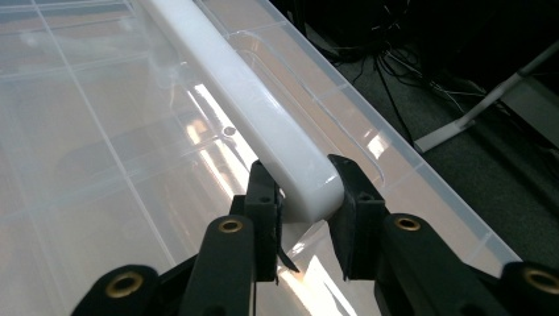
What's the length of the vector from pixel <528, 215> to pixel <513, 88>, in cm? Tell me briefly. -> distance from pixel <528, 215> to pixel <513, 88> is roughly 58.6 cm
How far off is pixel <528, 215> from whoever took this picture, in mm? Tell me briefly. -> The distance between the lens and pixel <528, 215> is 1313 mm.
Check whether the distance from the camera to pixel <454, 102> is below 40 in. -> nope
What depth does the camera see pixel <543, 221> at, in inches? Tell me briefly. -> Looking through the camera, pixel <543, 221> is about 51.6 in away.
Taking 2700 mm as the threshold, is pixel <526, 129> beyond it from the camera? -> nope
